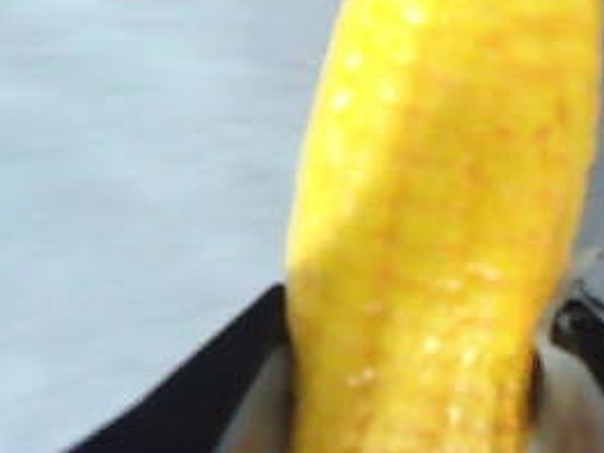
Input: How far into the scene is pixel (136, 293), counting from the camera? Roughly is fine.
Output: 21 cm.
Input: Does pixel (138, 187) or the corn @ (446, 231) sit farther from the camera?
Output: Pixel (138, 187).
Input: Is pixel (102, 398) nearer the camera than pixel (364, 352) is?
Output: No.
